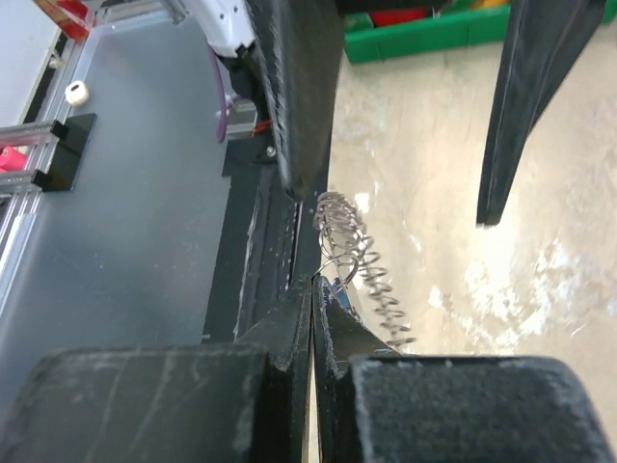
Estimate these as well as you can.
the depth at the surface at x=180, y=181?
a: 41.1 cm b: 126.7 cm c: 87.0 cm d: 59.8 cm
-> d: 59.8 cm
the depth at the surface at x=168, y=43?
a: 129.8 cm b: 41.4 cm c: 73.3 cm d: 23.4 cm
-> c: 73.3 cm
the depth at the surface at x=390, y=98?
a: 144.4 cm b: 88.3 cm c: 54.0 cm d: 33.0 cm
-> c: 54.0 cm
the depth at the surface at x=66, y=320?
a: 406.6 cm b: 57.4 cm c: 110.2 cm d: 211.7 cm
-> b: 57.4 cm
the depth at the surface at x=463, y=58?
a: 186.1 cm b: 98.9 cm c: 28.0 cm d: 52.6 cm
-> d: 52.6 cm
the depth at the surface at x=439, y=137?
a: 49.6 cm b: 288.3 cm c: 160.4 cm d: 89.2 cm
-> a: 49.6 cm
